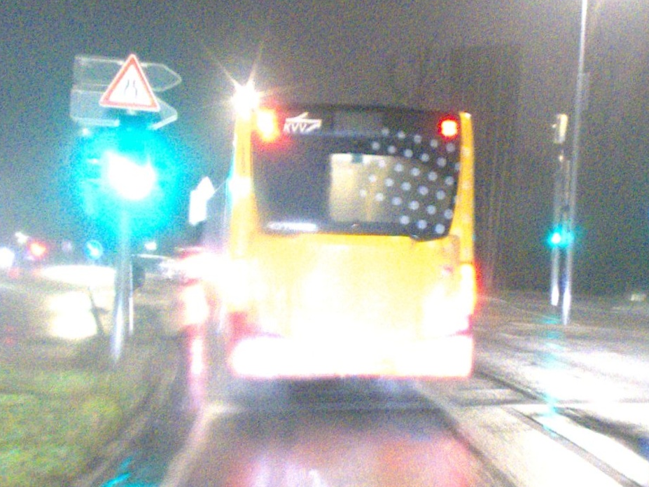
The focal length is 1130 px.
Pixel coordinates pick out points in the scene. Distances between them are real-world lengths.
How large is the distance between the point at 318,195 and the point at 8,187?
522 cm

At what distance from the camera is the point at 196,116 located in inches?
647

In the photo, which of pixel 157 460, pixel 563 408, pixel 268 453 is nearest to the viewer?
pixel 157 460

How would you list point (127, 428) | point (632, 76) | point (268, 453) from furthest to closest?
point (632, 76), point (268, 453), point (127, 428)

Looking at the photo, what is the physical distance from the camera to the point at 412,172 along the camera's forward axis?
11169 millimetres

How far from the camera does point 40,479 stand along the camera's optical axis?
7.34 meters

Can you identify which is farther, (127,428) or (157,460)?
(127,428)

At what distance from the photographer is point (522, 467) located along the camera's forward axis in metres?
8.32

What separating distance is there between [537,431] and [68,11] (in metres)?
9.26

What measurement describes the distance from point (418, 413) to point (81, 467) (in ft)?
14.0

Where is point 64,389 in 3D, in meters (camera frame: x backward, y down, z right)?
(-12.23, 1.49, -2.78)

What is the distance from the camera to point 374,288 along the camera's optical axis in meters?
11.0

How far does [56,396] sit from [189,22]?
651 cm

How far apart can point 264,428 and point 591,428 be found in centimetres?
307

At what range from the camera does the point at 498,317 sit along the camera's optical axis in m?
11.1

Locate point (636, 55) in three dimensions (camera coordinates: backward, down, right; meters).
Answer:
(-17.68, -2.83, 4.93)

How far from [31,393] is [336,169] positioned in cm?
370

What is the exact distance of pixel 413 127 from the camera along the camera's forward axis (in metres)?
11.1

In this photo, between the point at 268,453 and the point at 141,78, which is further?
the point at 141,78

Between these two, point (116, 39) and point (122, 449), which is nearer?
point (122, 449)

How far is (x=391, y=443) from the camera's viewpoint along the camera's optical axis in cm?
1082

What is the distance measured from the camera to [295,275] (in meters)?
11.0

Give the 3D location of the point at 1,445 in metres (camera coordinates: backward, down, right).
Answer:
(-8.53, 1.43, -2.40)
